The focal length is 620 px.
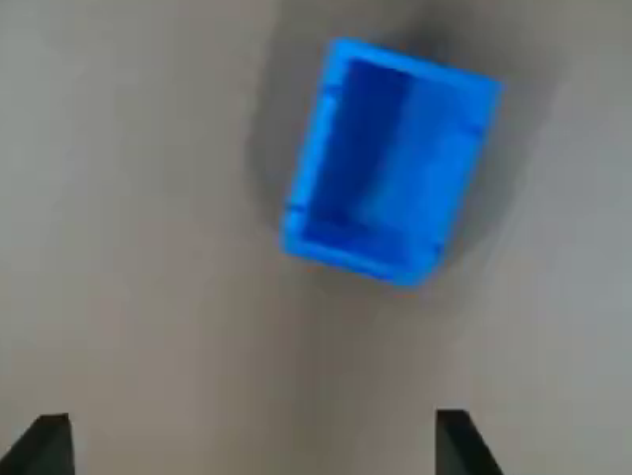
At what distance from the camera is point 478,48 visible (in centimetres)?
46.8

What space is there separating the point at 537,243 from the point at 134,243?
1.149 ft

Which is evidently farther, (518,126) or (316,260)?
(316,260)

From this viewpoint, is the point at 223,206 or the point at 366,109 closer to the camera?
the point at 366,109

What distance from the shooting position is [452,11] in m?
0.460

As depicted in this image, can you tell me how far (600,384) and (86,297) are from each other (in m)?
0.474

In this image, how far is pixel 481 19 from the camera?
0.460 metres

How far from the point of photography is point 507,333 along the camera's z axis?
549mm

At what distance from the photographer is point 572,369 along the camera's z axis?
0.553 metres

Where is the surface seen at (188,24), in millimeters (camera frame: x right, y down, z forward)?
(-103, -172, 485)

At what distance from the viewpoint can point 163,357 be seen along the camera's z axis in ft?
1.954

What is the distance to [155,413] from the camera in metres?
0.620

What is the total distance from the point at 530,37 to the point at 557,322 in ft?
0.791

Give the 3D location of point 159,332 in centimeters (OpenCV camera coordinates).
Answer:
(-14.8, 9.0, 58.6)

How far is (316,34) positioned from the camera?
47.6 cm

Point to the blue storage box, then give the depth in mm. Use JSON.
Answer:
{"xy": [387, 161], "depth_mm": 502}

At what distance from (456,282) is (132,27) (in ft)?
1.133

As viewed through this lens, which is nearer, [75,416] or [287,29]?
[287,29]
